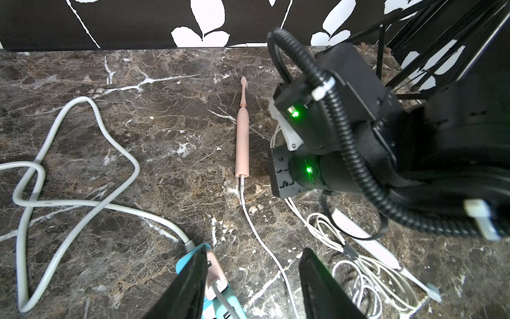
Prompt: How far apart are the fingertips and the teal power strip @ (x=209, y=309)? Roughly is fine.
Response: It's 7 in.

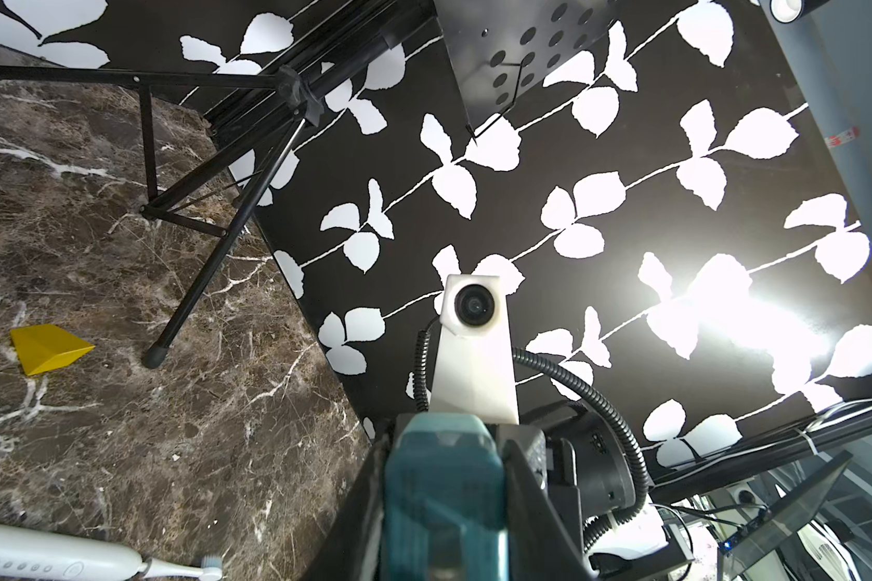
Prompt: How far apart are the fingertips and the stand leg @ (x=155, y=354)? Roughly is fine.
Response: It's 17 in.

